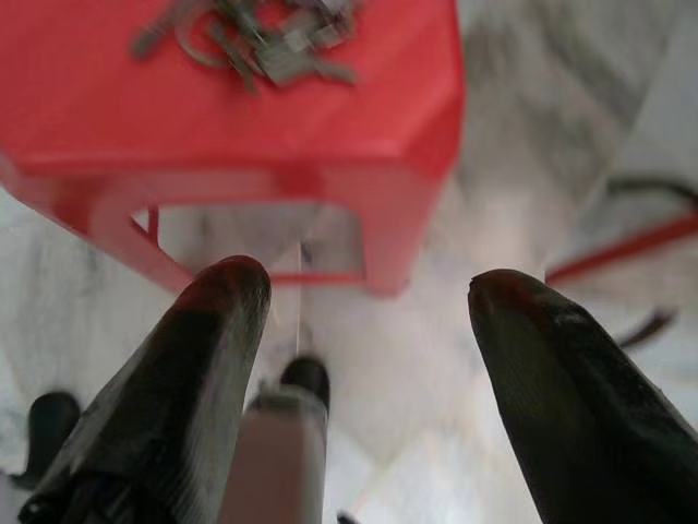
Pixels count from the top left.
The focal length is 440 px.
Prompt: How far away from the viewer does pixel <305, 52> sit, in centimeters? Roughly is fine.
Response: 21cm.

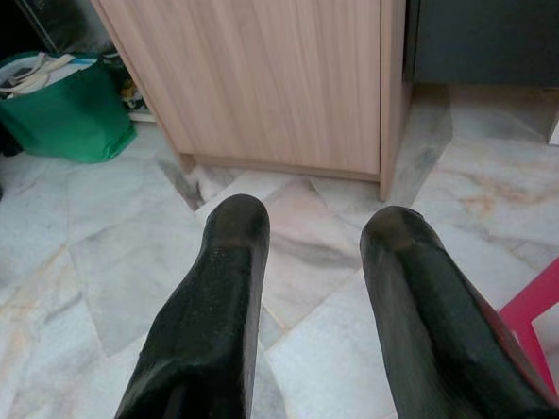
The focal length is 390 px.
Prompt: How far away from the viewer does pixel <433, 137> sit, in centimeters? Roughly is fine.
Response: 103cm.

